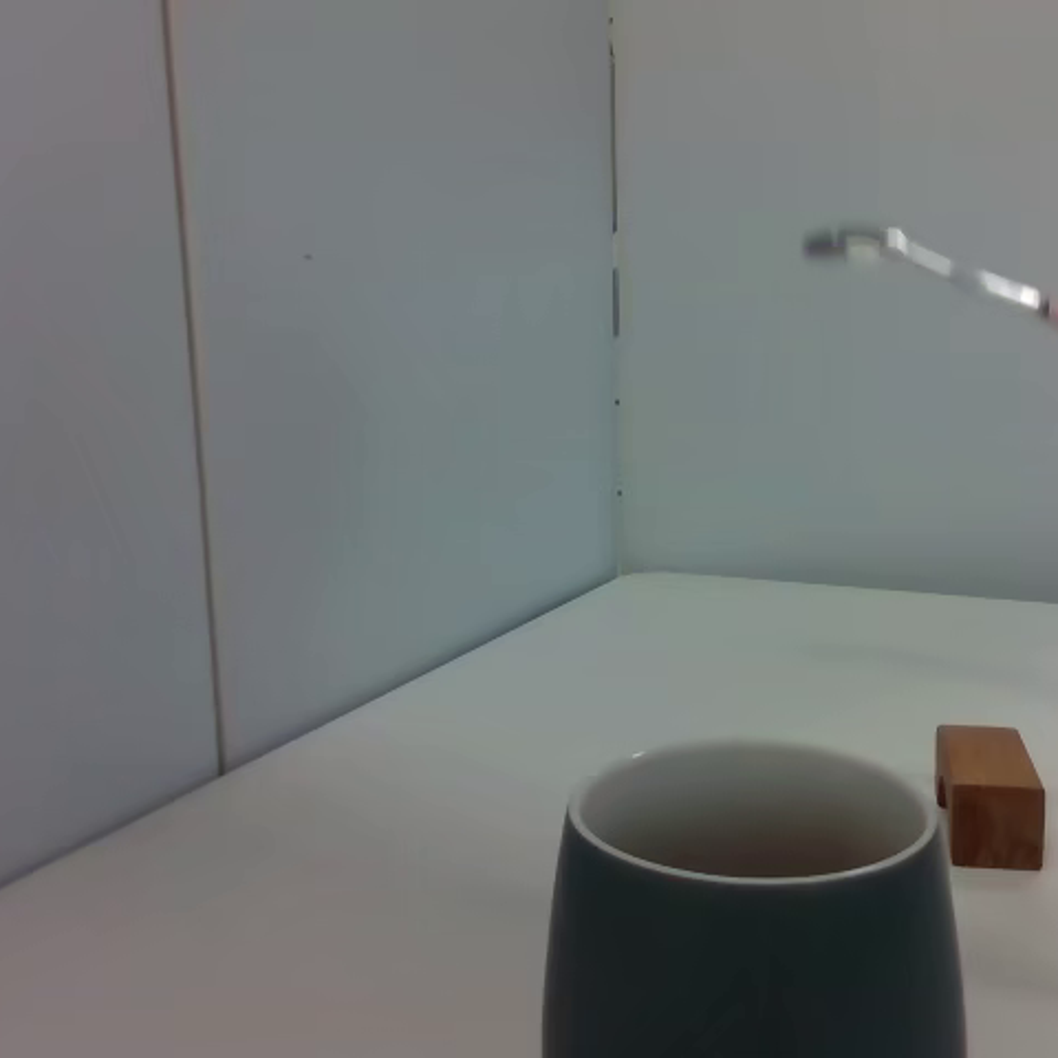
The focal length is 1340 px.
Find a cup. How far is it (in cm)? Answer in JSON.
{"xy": [752, 893], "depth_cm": 24.3}
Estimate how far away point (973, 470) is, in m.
0.81
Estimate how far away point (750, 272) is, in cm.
83.4
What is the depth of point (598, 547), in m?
0.86
